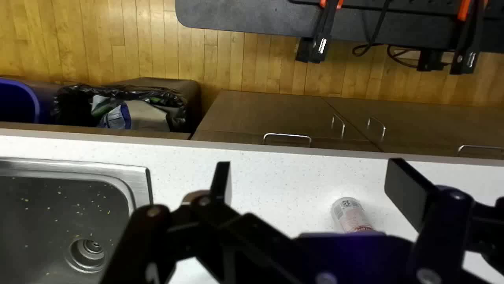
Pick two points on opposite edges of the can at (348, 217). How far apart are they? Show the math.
Actual span: about 4.9 cm
Edge pixels: (339, 223), (363, 210)
Apparent span = sqrt((363 - 339)^2 + (223 - 210)^2) = 27 px
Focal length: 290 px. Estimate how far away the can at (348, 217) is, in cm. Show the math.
Distance = focal length * actual span / apparent span = 290 * 4.9 / 27 = 52.6 cm
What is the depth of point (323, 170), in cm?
52.5
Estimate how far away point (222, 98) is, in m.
1.129
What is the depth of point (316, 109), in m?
1.085
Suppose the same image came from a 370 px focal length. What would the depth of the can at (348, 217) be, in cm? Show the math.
Distance = focal length * actual span / apparent span = 370 * 4.9 / 27 = 67.1 cm
